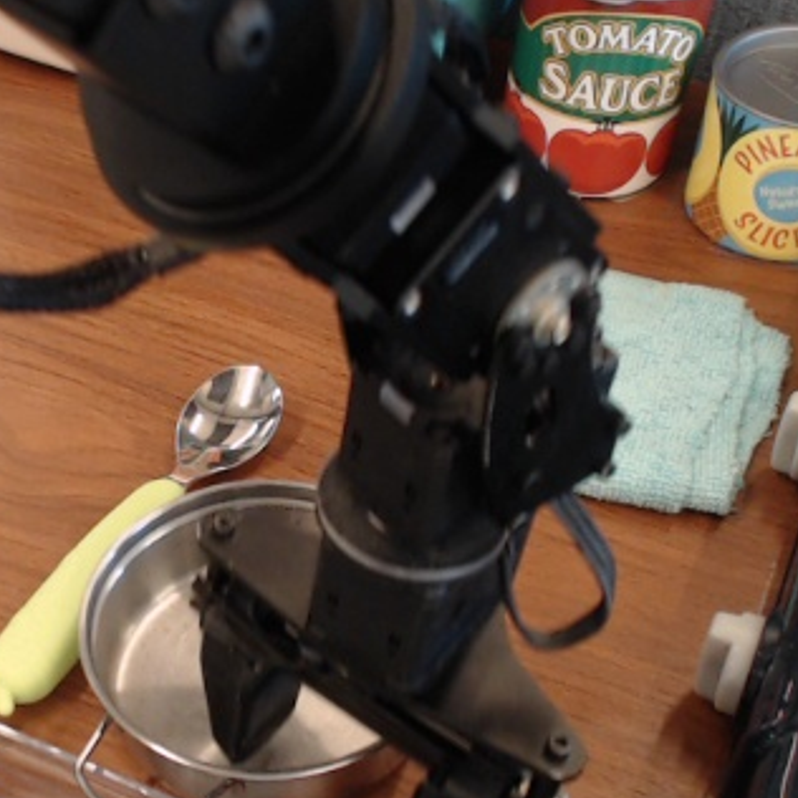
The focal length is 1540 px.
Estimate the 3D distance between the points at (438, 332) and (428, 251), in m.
0.017
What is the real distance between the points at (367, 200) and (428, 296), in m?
0.022
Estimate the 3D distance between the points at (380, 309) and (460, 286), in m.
0.016
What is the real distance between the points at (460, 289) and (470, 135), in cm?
2.5
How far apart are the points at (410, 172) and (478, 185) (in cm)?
1.2
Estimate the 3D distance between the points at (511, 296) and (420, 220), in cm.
2.5
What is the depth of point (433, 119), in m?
0.215
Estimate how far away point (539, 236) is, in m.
0.241
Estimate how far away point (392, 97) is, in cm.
18.6
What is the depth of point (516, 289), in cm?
24.6
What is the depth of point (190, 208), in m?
0.202
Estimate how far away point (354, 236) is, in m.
0.222
